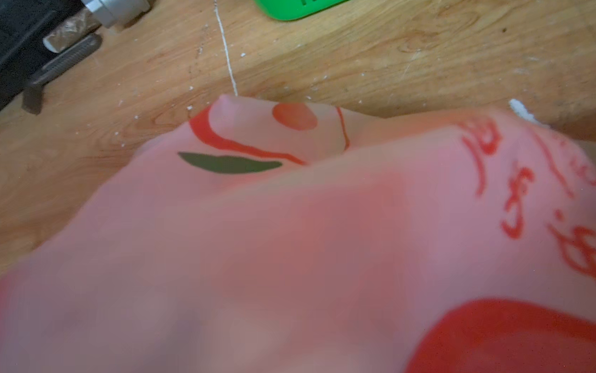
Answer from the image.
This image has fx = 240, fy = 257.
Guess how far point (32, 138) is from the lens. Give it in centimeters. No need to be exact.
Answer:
approximately 30 cm
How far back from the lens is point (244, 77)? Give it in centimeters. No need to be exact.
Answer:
approximately 21 cm
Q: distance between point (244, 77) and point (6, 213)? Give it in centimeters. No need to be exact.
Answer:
approximately 36 cm
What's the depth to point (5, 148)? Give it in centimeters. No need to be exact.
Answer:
approximately 32 cm
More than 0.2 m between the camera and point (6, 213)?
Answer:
yep
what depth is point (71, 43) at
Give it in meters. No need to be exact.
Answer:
approximately 0.29 m
